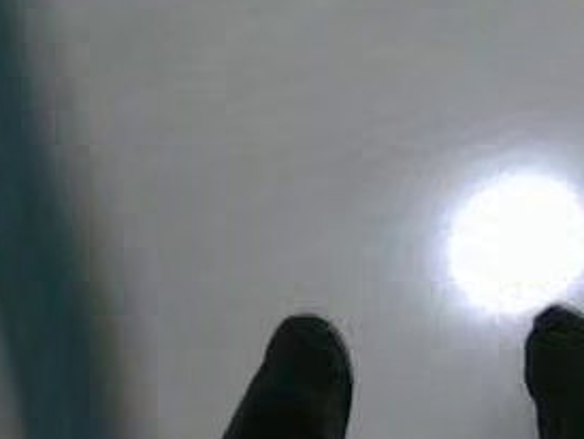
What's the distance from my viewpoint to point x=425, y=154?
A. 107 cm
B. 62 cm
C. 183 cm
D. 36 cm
B

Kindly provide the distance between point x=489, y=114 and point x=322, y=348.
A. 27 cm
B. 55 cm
B

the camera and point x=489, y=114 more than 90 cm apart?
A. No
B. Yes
A

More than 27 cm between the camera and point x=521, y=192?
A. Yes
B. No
A

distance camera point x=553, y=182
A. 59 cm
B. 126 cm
A

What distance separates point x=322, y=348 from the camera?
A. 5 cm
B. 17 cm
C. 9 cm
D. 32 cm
C

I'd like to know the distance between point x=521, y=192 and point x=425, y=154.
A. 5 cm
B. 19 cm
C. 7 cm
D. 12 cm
C

